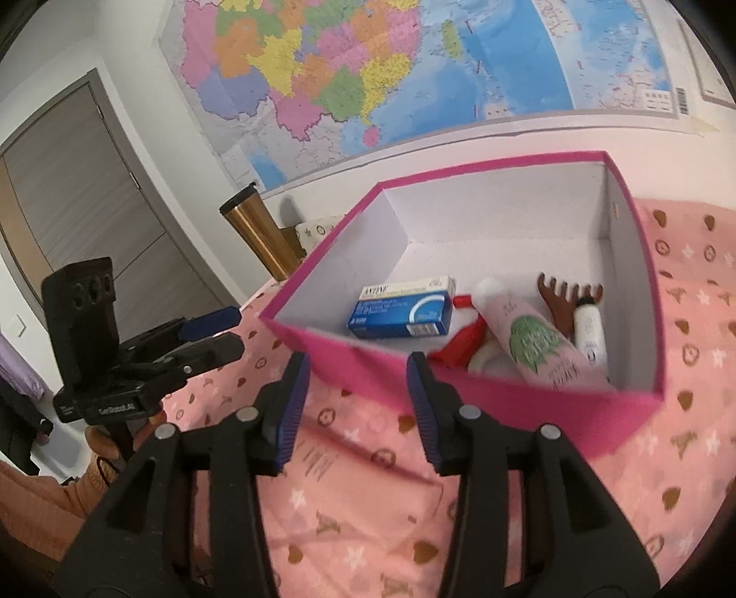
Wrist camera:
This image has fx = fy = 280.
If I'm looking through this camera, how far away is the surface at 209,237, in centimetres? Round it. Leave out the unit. 122
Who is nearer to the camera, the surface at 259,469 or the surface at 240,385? surface at 259,469
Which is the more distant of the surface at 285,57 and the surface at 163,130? surface at 163,130
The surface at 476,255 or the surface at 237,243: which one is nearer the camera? surface at 476,255
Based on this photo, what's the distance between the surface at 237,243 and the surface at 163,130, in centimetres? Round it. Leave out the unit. 56
